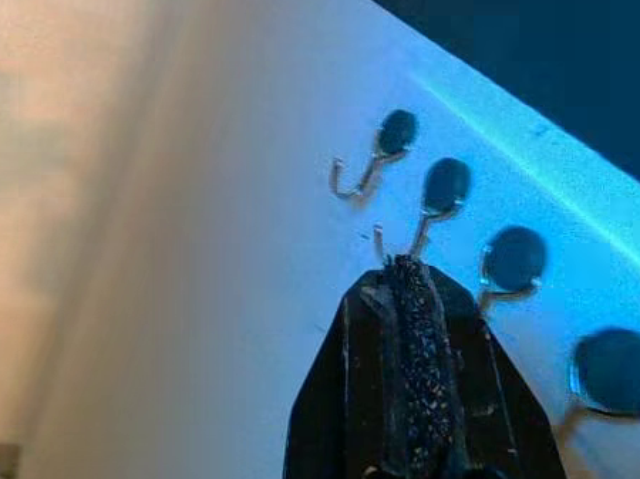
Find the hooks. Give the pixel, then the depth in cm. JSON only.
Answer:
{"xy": [448, 182], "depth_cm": 14.7}

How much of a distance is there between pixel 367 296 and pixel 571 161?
59 millimetres

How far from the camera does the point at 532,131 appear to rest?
12.8cm

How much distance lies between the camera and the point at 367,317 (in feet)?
0.28

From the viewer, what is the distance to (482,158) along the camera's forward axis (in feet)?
0.45

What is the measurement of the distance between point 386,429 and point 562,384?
55mm

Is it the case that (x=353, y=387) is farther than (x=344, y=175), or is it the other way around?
(x=344, y=175)

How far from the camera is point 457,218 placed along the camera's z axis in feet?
0.47

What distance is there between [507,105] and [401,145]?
1.47 inches

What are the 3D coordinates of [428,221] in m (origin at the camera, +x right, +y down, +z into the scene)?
(0.029, -0.005, 0.150)

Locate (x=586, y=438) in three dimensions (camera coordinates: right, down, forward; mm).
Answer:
(48, 36, 104)

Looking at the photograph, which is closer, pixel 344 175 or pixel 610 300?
pixel 610 300

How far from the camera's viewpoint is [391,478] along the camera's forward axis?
0.07 metres

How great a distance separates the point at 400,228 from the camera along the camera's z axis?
0.522ft

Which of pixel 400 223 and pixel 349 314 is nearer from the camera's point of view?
pixel 349 314

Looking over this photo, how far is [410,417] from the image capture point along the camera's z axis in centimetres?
7.3

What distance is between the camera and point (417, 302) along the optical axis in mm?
89
